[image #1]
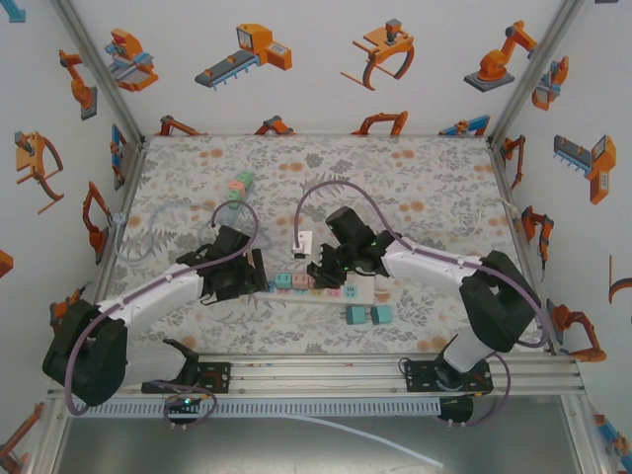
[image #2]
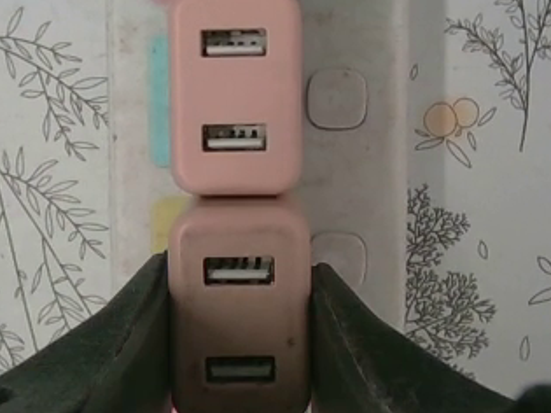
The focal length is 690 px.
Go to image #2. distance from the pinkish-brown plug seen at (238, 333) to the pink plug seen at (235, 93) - 4.4cm
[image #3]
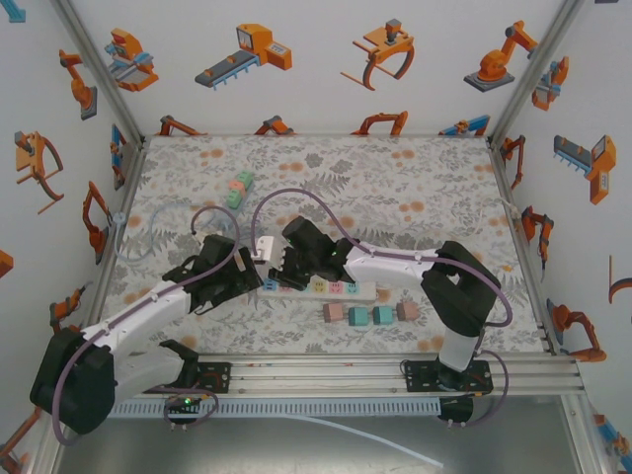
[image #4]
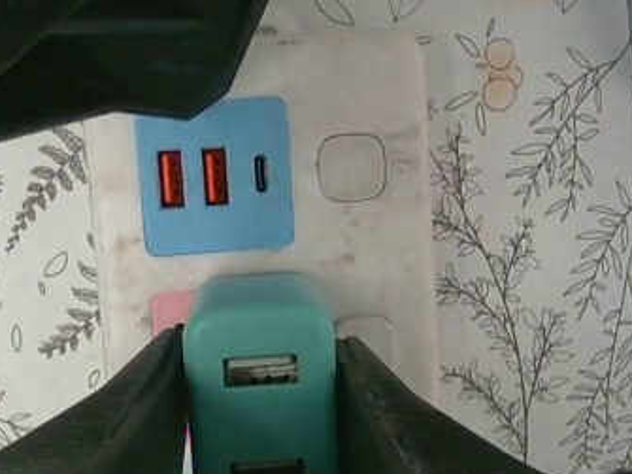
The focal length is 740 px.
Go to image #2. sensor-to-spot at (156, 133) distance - 17.7cm
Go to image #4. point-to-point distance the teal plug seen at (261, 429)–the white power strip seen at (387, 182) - 7.0cm
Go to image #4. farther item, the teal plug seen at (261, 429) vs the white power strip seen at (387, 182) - The white power strip
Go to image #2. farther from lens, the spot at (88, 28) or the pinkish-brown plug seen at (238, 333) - The spot at (88, 28)
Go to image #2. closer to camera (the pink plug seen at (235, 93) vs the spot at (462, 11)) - The pink plug seen at (235, 93)
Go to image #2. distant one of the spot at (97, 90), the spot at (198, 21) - The spot at (97, 90)
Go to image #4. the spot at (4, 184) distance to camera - 18.9cm
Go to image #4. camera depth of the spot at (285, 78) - 16.7cm
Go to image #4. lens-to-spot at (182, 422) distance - 12.7cm
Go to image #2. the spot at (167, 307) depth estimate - 12.2cm
